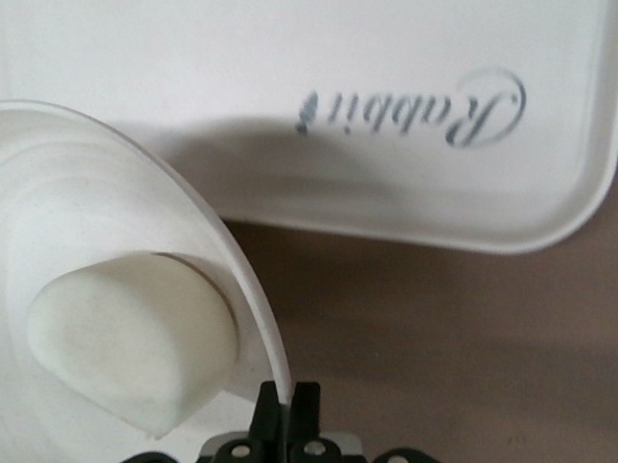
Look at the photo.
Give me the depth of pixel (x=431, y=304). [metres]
The depth of pixel (x=431, y=304) is 0.204 m.

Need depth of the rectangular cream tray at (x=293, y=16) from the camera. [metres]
The photo places the rectangular cream tray at (x=293, y=16) at a depth of 0.198 m.

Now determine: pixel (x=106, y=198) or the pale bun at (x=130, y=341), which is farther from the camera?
Ranking pixel (x=106, y=198) and the pale bun at (x=130, y=341) by depth, the farther comes out as pixel (x=106, y=198).

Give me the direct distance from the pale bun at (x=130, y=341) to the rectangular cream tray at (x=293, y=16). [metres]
The pale bun at (x=130, y=341) and the rectangular cream tray at (x=293, y=16) sit about 0.135 m from each other.

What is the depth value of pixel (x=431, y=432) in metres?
The depth of pixel (x=431, y=432) is 0.216 m.

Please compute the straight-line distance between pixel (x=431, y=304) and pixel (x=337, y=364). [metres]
As the crow flies, pixel (x=431, y=304) to pixel (x=337, y=364) is 0.053 m.

